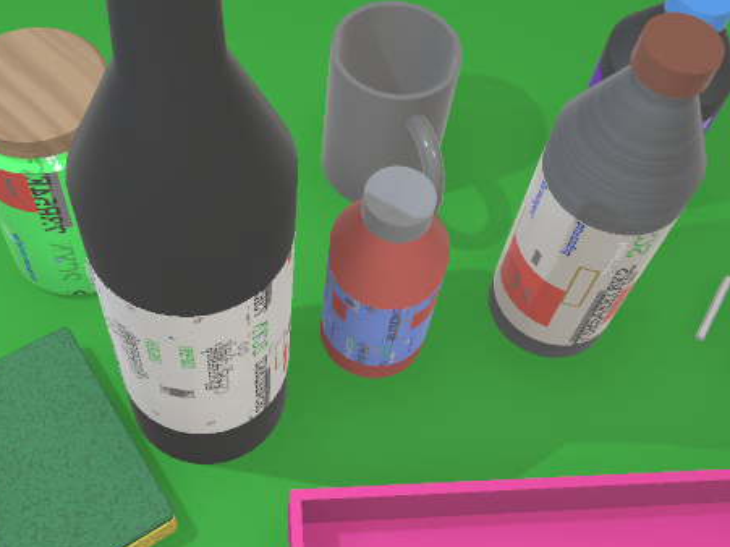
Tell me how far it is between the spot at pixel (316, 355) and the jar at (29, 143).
Going straight from the spot at pixel (316, 355) to the jar at (29, 143) covers 7.0 inches.
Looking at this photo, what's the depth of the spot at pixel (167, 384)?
The camera is separated from the spot at pixel (167, 384) by 15.1 inches.
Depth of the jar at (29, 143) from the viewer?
From the viewpoint of this photo, the jar at (29, 143) is 15.3 inches away.
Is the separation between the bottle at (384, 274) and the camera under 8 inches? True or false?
False
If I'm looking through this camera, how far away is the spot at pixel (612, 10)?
The distance between the camera and the spot at pixel (612, 10) comes out to 25.1 inches.
